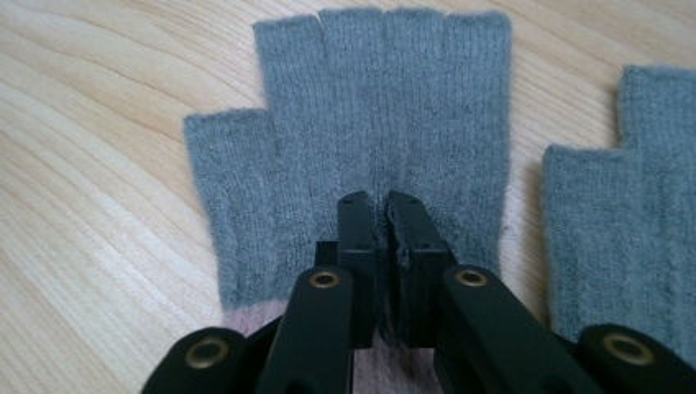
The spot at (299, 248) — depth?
10 cm.
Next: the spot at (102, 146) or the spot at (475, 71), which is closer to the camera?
The spot at (475, 71).
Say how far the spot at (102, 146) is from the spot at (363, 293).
12 cm.
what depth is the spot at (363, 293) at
7 cm.
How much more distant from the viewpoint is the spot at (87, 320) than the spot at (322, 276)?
4 cm.
